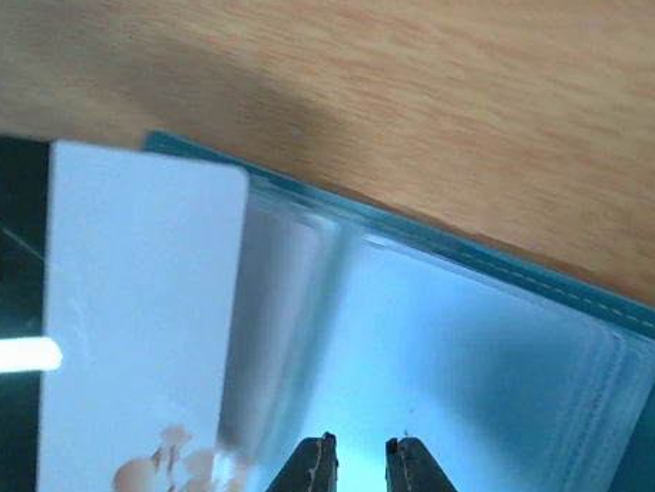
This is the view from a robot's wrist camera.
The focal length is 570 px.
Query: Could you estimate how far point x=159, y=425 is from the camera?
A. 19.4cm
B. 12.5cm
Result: B. 12.5cm
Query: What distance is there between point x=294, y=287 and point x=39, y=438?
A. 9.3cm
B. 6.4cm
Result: B. 6.4cm
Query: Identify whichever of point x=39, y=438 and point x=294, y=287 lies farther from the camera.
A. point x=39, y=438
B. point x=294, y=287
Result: B. point x=294, y=287
